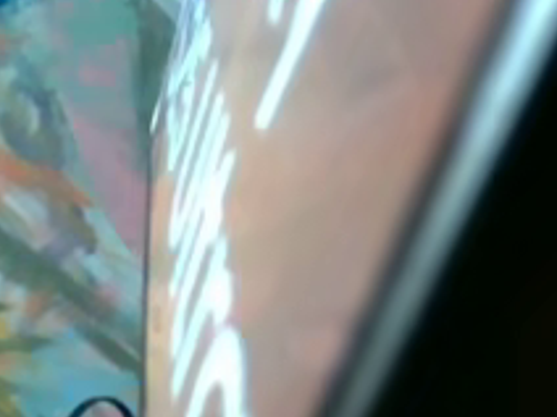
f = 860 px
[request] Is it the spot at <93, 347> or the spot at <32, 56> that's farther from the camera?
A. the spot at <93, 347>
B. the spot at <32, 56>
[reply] A.
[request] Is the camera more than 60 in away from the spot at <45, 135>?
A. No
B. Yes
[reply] A.
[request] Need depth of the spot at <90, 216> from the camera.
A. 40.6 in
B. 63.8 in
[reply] A.
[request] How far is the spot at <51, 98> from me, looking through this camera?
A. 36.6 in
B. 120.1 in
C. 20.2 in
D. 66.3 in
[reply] A.
